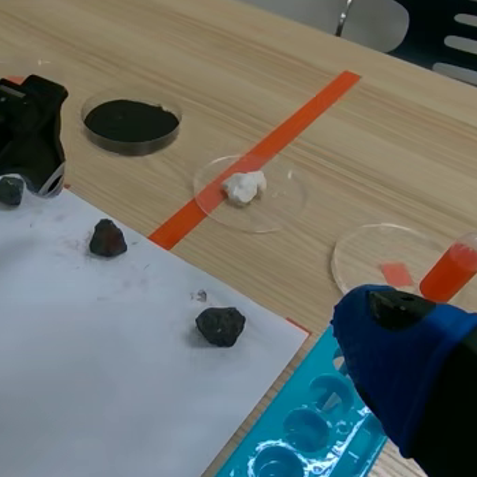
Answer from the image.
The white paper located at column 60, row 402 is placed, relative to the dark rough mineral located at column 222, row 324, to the left in this shot.
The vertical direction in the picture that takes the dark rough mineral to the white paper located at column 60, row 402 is down.
